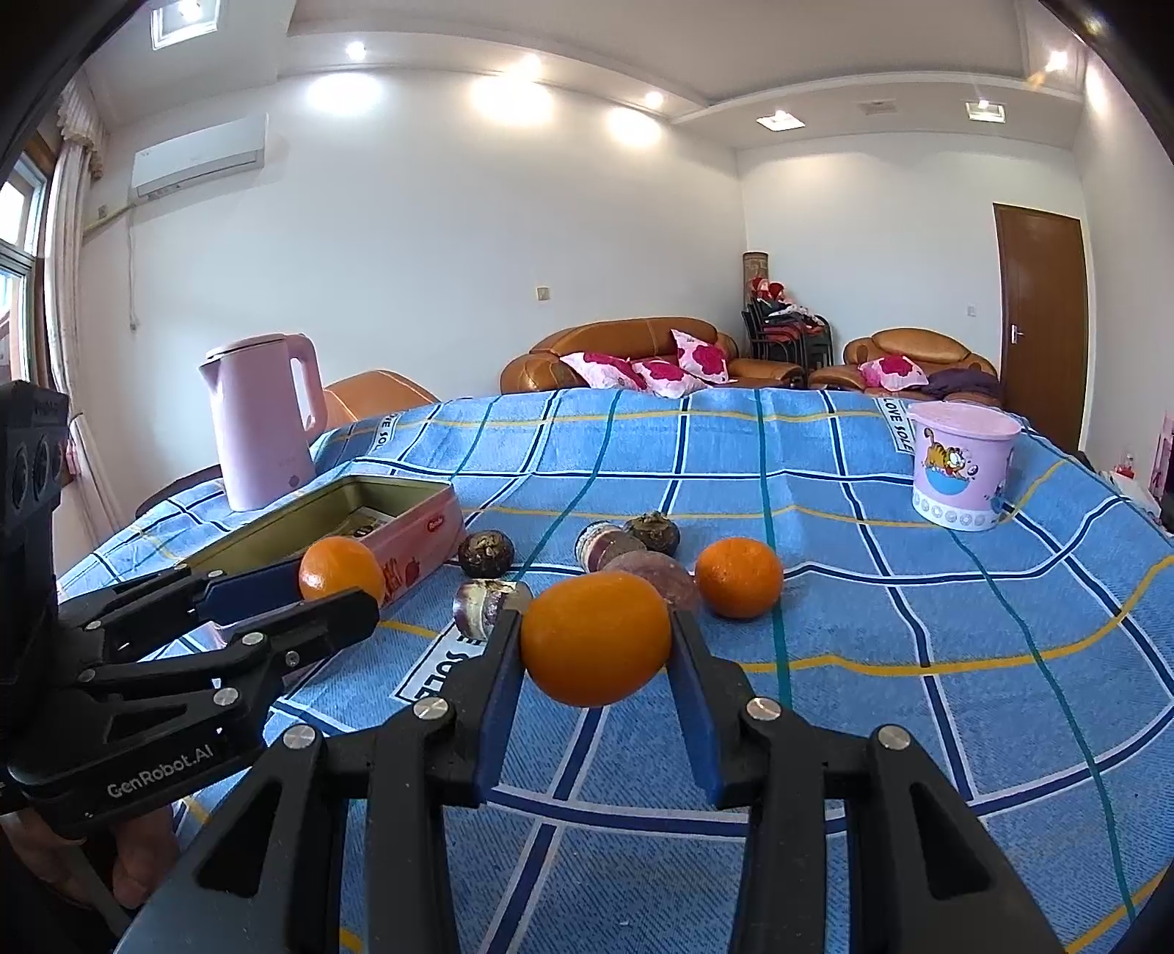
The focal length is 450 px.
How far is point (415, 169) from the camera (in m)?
1.923
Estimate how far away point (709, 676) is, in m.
0.088
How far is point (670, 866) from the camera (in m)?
0.104
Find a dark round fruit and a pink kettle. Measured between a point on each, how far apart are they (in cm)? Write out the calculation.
Dark round fruit: at (486, 551), depth ≈ 27.9 cm
Pink kettle: at (263, 442), depth ≈ 44.7 cm
Gap in the image plane ≈ 35.9 cm
Depth gap = 44.7 − 27.9 = 16.8 cm
Straight-line distance = √(gap in the image plane² + depth gap²) = √(35.9² + 16.8²) = 39.6 cm
